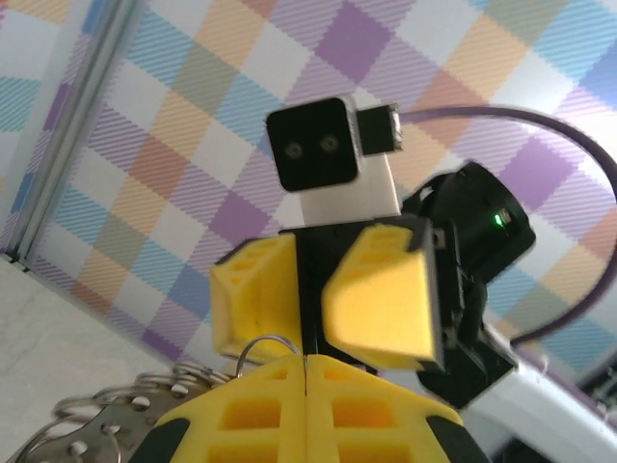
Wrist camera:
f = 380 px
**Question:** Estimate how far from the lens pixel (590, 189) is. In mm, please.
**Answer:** 590 mm.

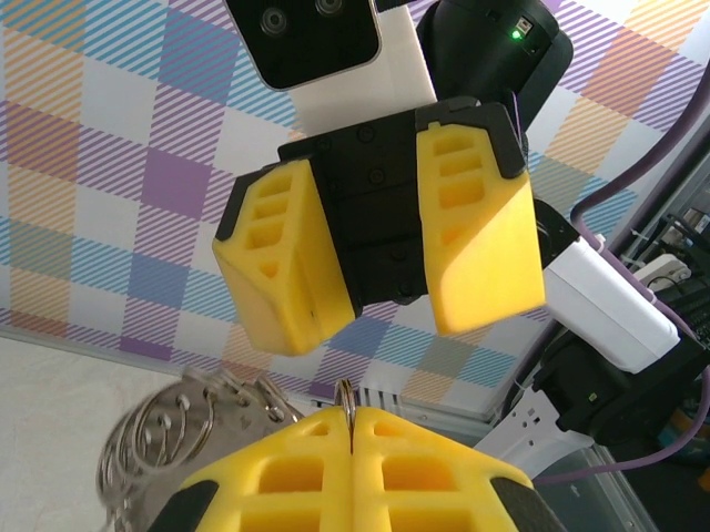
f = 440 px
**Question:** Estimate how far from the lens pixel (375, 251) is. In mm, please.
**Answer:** 166 mm.

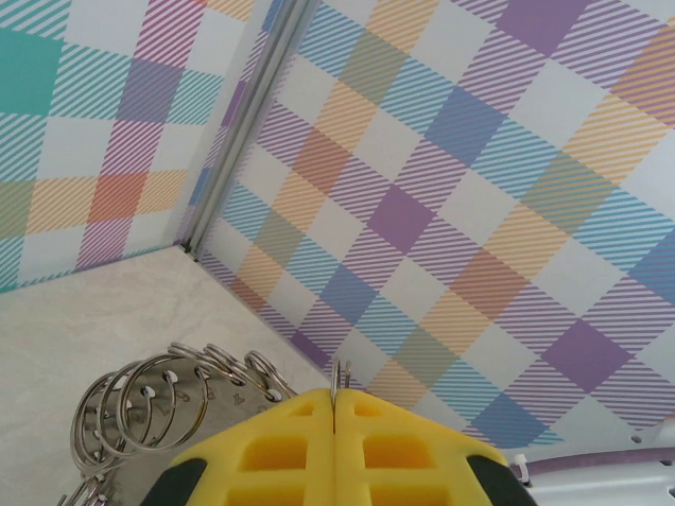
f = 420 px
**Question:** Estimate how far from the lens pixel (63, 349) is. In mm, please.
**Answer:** 534 mm.

